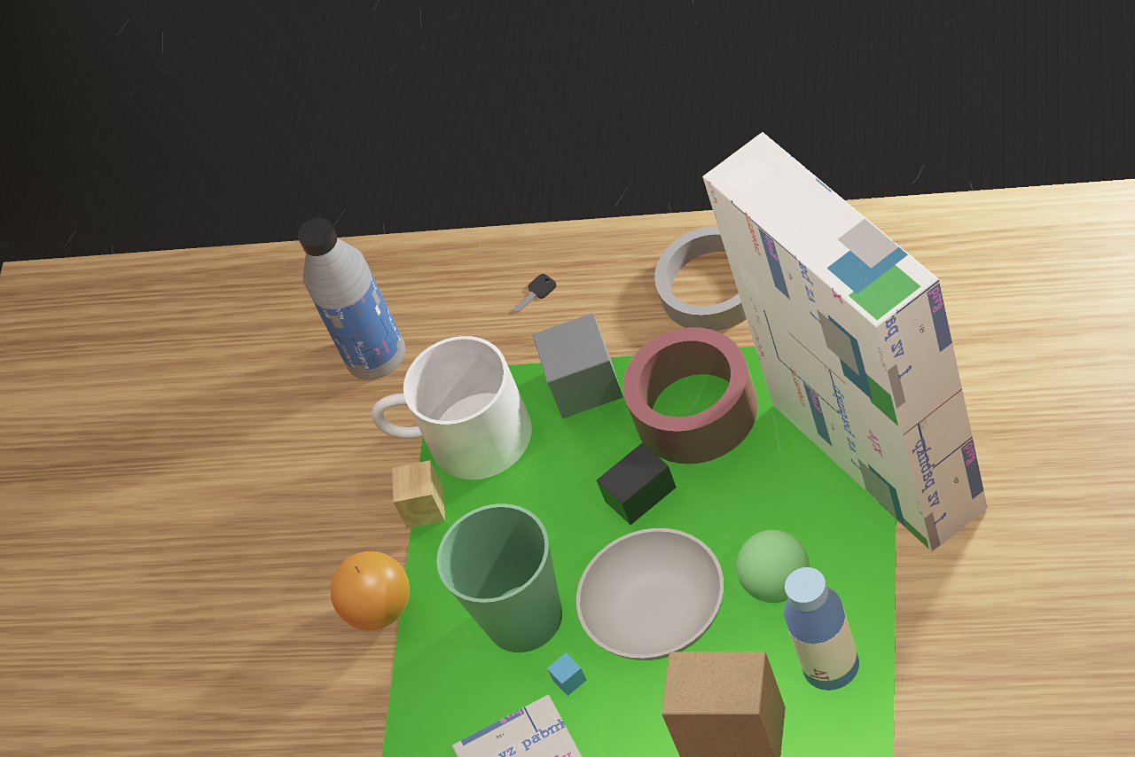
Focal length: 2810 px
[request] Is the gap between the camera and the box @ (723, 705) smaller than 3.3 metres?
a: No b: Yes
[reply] b
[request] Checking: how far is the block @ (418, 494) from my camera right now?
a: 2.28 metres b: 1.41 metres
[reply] a
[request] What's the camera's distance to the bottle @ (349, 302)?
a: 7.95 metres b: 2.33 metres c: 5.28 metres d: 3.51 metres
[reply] b
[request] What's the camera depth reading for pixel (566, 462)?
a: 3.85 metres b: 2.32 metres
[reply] b
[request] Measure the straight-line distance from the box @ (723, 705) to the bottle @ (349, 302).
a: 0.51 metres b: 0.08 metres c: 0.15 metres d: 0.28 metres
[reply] a
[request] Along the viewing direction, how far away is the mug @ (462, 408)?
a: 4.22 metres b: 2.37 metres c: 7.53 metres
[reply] b
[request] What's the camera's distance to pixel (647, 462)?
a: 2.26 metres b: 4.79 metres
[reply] a
